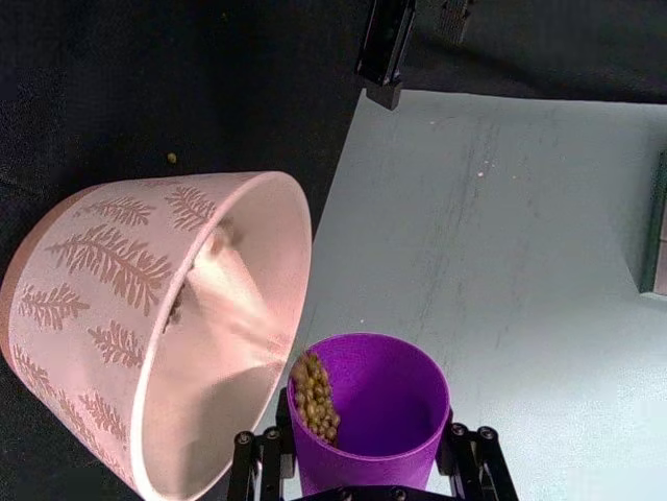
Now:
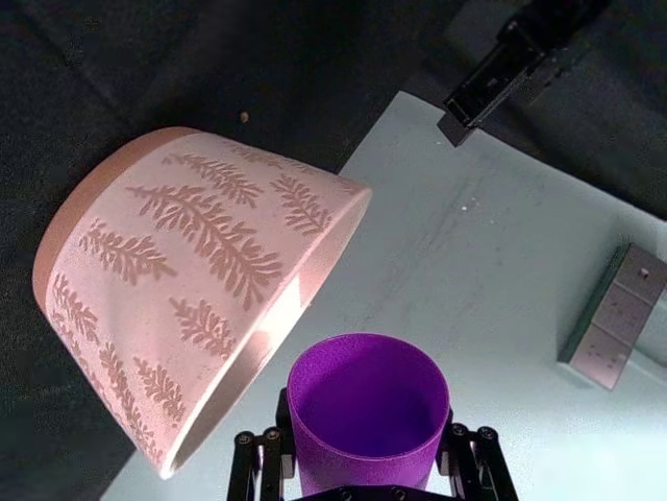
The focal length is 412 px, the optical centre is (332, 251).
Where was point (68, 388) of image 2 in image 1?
hidden
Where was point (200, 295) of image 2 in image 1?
[110, 317]
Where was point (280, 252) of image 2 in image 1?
[169, 253]
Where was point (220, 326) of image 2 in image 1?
[129, 338]
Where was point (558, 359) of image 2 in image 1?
[639, 290]
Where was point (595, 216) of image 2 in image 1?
[622, 130]
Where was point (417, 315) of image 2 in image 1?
[471, 295]
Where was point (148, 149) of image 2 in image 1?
[61, 211]
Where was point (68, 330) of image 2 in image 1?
[39, 393]
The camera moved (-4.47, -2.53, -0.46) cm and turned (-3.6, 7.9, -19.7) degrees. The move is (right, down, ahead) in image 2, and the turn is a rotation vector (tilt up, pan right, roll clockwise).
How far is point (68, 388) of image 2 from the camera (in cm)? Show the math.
Match in image 1: hidden, so can't triangulate
Estimated depth ~ 21.3 cm
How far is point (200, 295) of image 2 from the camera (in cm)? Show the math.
Match in image 1: (110, 317)
Lens distortion: small
Corrected for the turn = (110, 317) rotated by (3.6, -7.9, 19.7) degrees = (26, 200)
Parallax in x = 26 - 200 = -174 px
Pixels from centre = 26 - 332 = -306 px
Depth = (focal length * move right - pixels from centre * move ahead) / parallax = (412 * (-4.47) - (-306) * (-0.46)) / (-174) = (-1841.64 - 140.76) / (-174) = -1982.4 / (-174) = 11.4 cm
